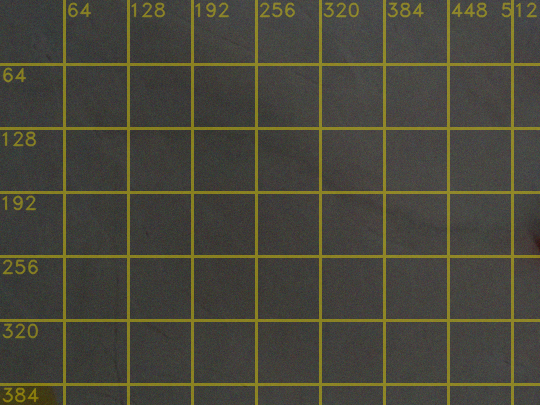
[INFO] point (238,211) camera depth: 198 mm.
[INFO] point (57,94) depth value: 176 mm.
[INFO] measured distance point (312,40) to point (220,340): 156 mm.
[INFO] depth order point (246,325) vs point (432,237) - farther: Point (432,237).
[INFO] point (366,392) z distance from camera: 202 mm.
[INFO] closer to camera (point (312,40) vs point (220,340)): Point (220,340).
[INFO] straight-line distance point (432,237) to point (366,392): 91 mm.
